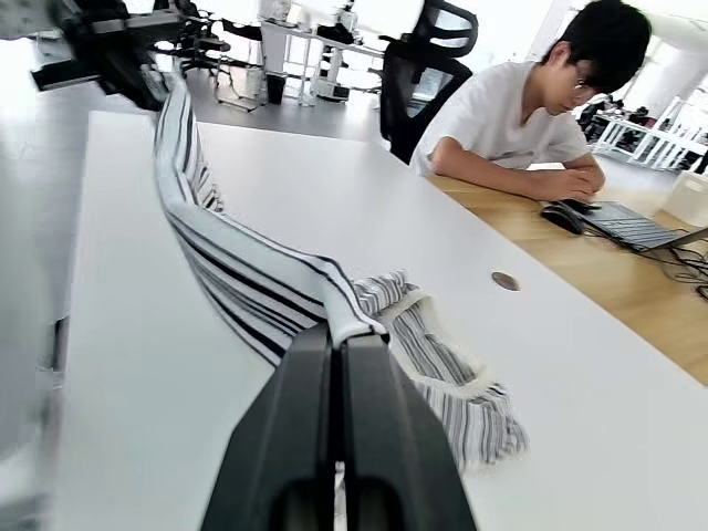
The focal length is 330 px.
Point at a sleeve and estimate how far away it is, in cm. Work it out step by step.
Position in the image: (569, 146)
Edge pixels: (545, 149), (581, 132)
Size in the image = sqrt((581 - 545)**2 + (149 - 132)**2) = 40 px
Actual size ~ 10.8 cm
Distance from the camera = focal length * actual size / size in the image = 330 * 10.8 / 40 = 89.1 cm
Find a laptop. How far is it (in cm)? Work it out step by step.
Position in the image: (621, 224)
Edge pixels: (578, 214), (685, 243)
Size in the image = sqrt((685 - 578)**2 + (243 - 214)**2) = 111 px
Actual size ~ 24.6 cm
Distance from the camera = focal length * actual size / size in the image = 330 * 24.6 / 111 = 73.1 cm
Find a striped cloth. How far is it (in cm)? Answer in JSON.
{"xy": [269, 288], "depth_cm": 11.9}
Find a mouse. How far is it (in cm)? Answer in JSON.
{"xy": [559, 215], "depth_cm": 73.8}
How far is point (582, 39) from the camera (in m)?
0.717
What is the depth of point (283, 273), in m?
0.114
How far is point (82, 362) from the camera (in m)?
0.257
